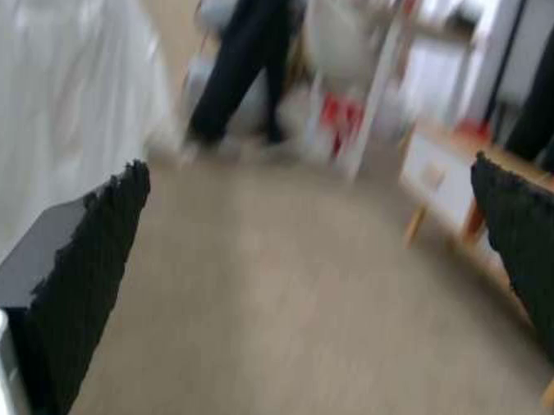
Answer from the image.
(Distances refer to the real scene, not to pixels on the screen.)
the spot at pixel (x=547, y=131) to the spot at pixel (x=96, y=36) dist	1774 mm.
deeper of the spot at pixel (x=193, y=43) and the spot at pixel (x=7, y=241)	The spot at pixel (x=193, y=43).
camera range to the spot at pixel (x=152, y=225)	1162 mm.
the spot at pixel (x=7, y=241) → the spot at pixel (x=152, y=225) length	584 mm.
